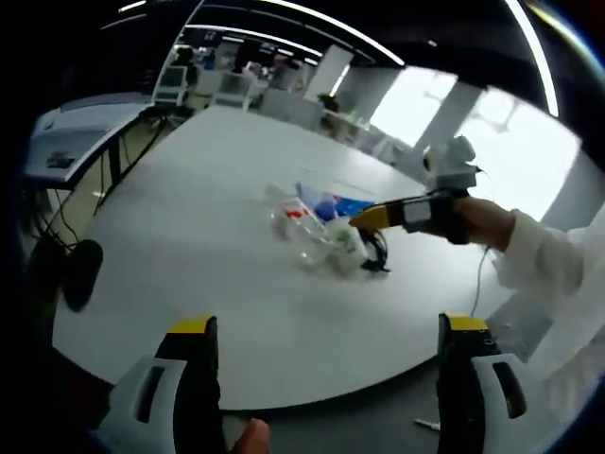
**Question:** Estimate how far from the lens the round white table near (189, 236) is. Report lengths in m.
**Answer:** 0.26 m

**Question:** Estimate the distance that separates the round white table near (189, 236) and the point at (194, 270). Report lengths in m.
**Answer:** 0.06 m

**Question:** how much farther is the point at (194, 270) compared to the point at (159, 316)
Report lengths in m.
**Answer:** 0.07 m

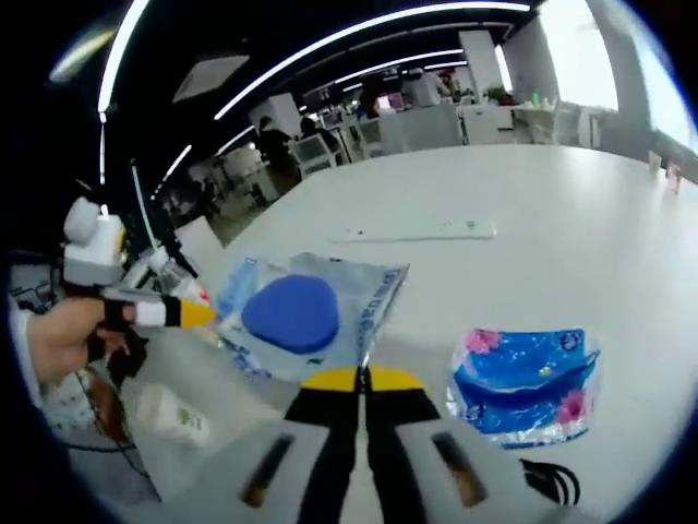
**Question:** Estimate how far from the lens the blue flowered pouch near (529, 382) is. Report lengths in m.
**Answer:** 0.12 m

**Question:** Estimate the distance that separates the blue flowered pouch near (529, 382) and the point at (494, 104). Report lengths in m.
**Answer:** 3.48 m

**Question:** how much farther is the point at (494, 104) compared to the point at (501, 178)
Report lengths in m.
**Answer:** 1.69 m

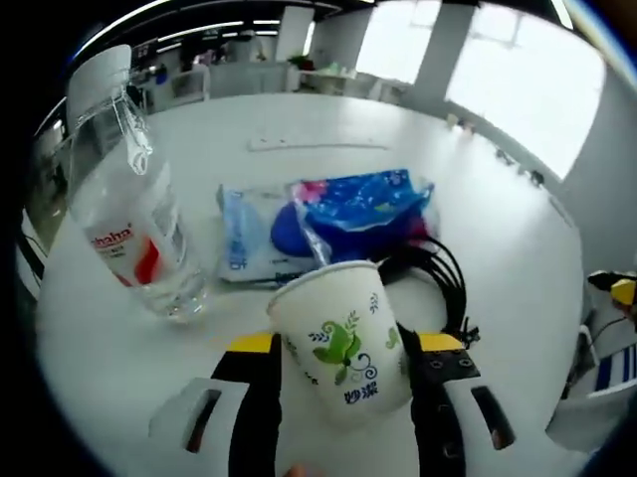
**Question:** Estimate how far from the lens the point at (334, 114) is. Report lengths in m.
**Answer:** 0.54 m

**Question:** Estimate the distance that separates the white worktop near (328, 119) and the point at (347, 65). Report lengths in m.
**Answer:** 4.60 m

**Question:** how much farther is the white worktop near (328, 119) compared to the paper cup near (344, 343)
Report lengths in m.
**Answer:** 0.40 m

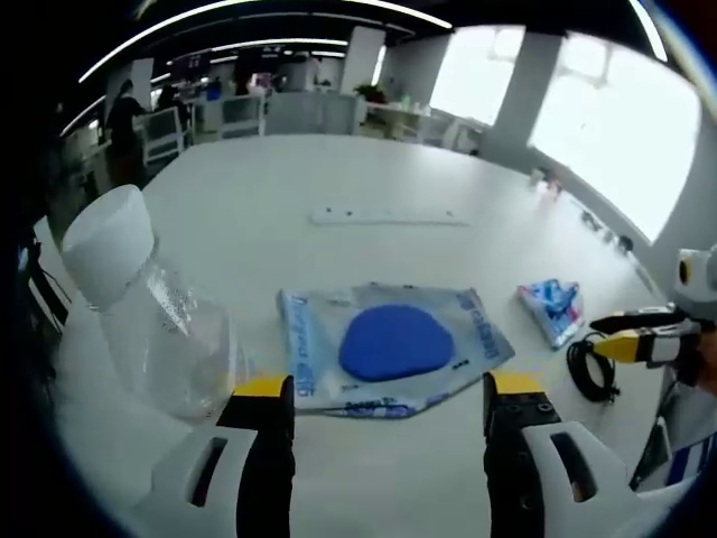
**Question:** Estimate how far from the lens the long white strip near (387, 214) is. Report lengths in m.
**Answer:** 0.39 m

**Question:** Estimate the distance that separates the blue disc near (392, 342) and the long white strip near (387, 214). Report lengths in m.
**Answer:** 0.24 m

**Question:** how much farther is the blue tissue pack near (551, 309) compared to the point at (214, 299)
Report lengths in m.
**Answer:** 0.05 m

